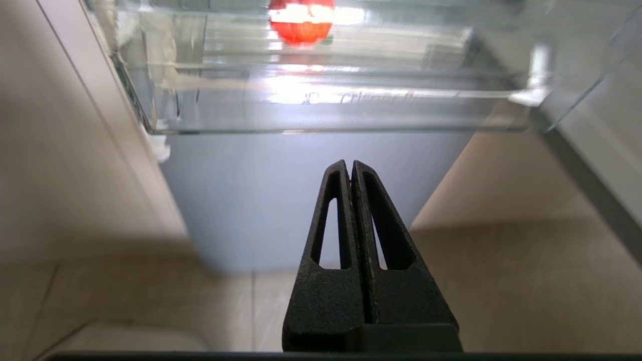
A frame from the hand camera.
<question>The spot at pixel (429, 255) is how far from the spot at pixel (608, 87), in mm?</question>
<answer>895</answer>
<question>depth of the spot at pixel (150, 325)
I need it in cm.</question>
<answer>94.4</answer>
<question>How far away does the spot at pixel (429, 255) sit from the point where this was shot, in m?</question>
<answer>1.139</answer>
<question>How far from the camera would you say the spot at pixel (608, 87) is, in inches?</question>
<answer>12.8</answer>
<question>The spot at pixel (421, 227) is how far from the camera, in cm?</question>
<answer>118.8</answer>
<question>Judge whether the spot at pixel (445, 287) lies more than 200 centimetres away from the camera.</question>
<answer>No.</answer>
